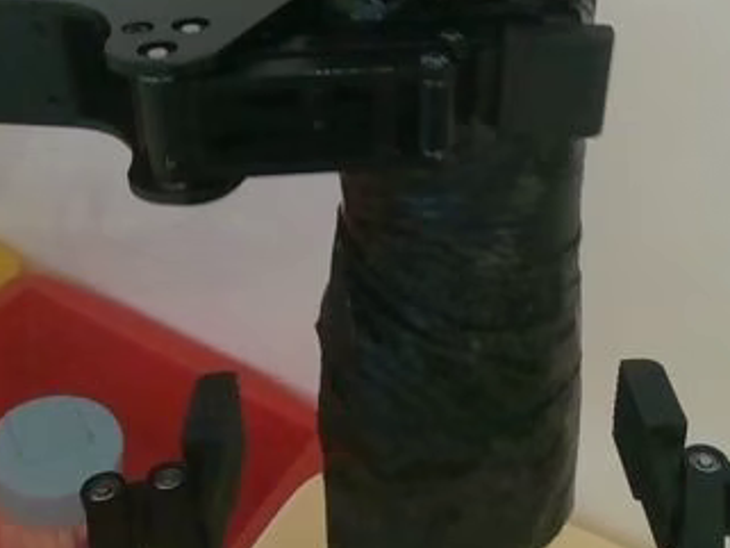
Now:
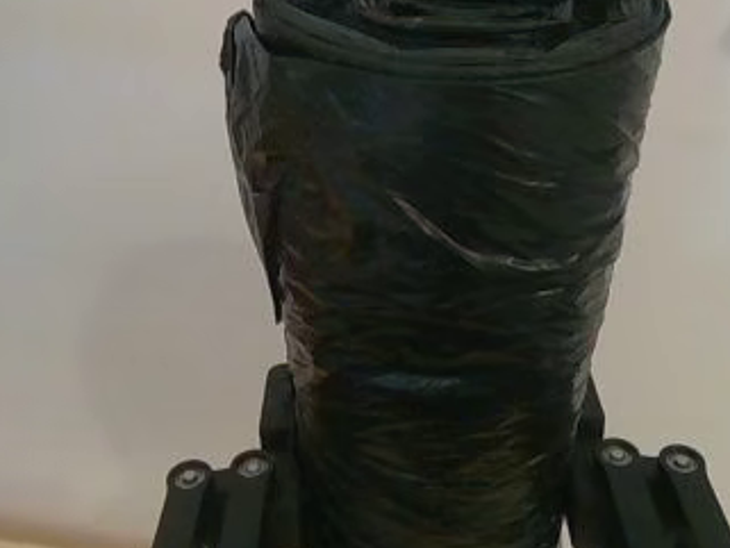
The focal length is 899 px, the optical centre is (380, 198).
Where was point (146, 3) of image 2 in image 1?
[718, 62]
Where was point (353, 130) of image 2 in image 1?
on the gripper
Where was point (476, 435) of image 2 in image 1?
on the gripper
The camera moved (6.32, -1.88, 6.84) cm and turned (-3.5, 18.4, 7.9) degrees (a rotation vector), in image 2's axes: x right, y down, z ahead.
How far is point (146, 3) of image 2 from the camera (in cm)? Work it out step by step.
In image 1: (718, 62)
Lens distortion: small
With the camera's turn undone = (718, 62) rotated by (3.5, -18.4, -7.9) degrees = (393, -9)
Shift in x = 393 - 146 = 247 px
Pixels from centre = 393 - 380 = 13 px
Depth = (focal length * move right - pixels from centre * move ahead) / shift = (899 * 6.32 - 13 * 6.84) / 247 = (5681.68 - 88.92) / 247 = 5592.76 / 247 = 22.6 cm
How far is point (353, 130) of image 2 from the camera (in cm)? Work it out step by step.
In image 1: it moves with the camera, so can't triangulate
Estimated depth ≈ 9.7 cm
